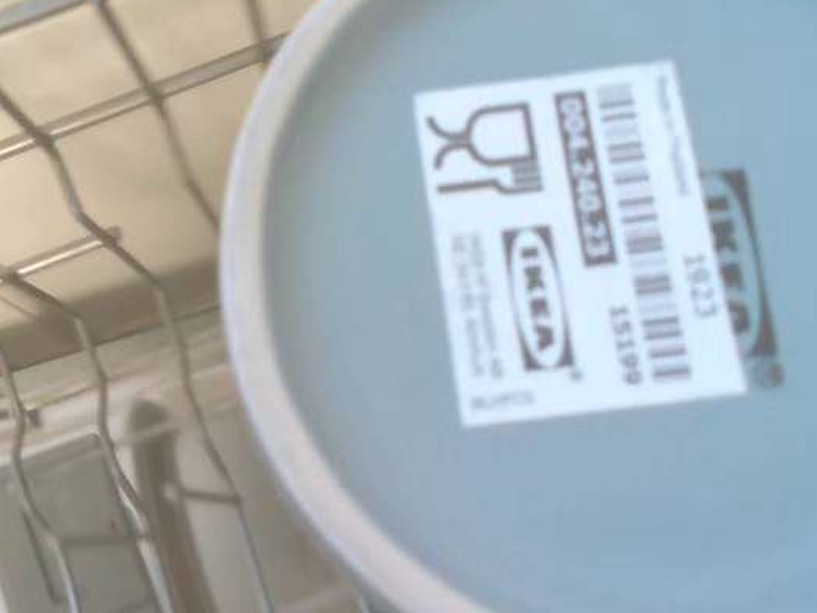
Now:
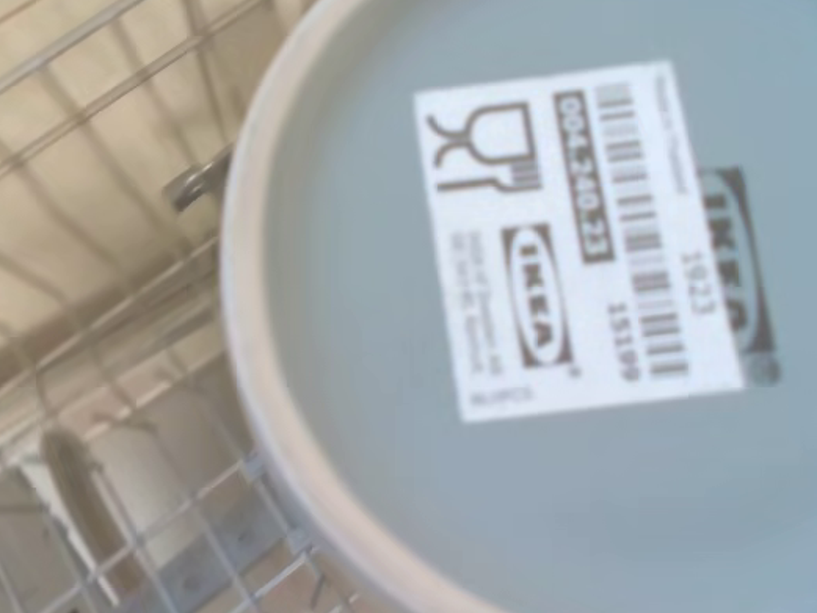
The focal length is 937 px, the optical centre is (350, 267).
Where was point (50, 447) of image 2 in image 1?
[140, 421]
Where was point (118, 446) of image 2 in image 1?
[218, 440]
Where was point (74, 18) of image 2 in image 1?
out of view
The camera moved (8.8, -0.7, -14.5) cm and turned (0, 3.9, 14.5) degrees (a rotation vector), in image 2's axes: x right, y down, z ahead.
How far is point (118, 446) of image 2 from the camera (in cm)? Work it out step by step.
Match in image 1: (218, 440)
Lens distortion: small
With the camera's turn undone = (218, 440) rotated by (0, -3.9, -14.5) degrees = (201, 478)
Parallax in x = 201 - 118 = 83 px
Pixels from centre = 201 - 350 = -149 px
Depth = (focal length · move right - pixels from centre · move ahead) / parallax = (937 · 8.8 - (-149) · (-14.5)) / 83 = (8245.6 - 2160.5) / 83 = 6085.1 / 83 = 73.3 cm
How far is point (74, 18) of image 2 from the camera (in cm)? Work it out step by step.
Match in image 1: out of view, so can't triangulate
Estimated depth ≈ 48.3 cm
